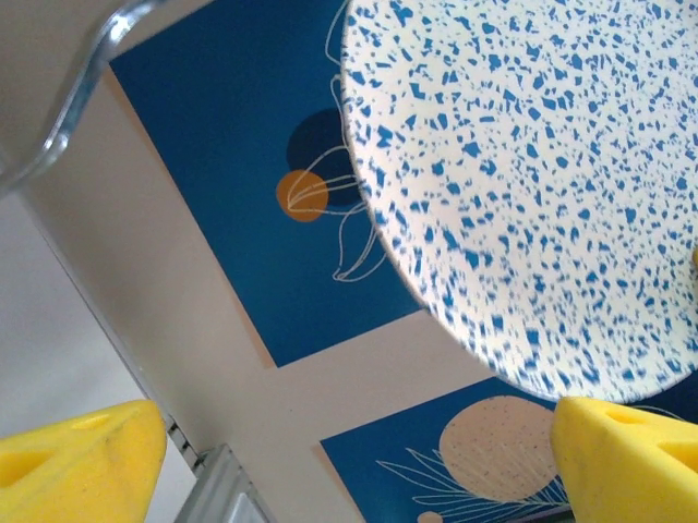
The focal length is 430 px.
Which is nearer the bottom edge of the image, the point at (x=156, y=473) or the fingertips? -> The point at (x=156, y=473)
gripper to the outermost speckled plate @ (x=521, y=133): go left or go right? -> Right
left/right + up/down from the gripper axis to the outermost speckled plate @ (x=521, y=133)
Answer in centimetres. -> Right 7.2 cm, then up 4.2 cm
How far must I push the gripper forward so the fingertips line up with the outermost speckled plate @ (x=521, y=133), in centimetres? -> 12.1 cm
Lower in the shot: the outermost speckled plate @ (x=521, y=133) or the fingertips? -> The fingertips
